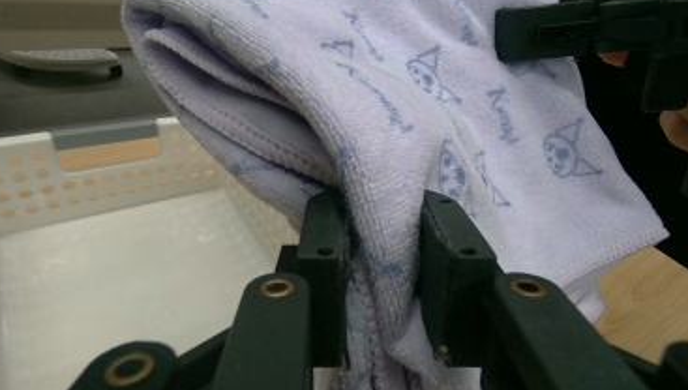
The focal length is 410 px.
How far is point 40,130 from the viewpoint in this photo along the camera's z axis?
1352mm

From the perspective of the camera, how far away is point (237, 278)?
0.339m

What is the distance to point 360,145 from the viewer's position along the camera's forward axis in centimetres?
9.0

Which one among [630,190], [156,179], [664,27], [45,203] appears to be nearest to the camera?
[664,27]

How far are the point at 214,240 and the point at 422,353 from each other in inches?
12.11

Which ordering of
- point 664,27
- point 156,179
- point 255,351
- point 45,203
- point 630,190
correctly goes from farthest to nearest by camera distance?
point 156,179, point 45,203, point 630,190, point 664,27, point 255,351

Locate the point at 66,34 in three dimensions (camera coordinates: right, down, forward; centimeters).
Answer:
(-81.7, -47.2, 118.1)

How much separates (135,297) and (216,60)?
269mm

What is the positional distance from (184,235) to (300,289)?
0.326m

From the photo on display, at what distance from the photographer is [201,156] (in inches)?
15.39

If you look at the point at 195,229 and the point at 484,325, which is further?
the point at 195,229

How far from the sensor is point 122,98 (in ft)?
5.261

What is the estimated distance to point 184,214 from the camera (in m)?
0.384

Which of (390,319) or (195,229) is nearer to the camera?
(390,319)

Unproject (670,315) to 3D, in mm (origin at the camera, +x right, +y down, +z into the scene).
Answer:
(324, 120, 405)

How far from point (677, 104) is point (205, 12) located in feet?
0.665

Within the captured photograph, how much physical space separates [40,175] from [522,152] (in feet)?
1.144

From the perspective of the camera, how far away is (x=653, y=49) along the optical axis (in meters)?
0.165

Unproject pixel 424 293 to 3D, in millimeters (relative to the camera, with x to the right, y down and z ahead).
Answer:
(18, 22, 90)

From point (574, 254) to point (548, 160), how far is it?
1.65 inches

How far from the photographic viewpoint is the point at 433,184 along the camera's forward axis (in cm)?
10.5

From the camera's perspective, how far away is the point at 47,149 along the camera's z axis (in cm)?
31.2
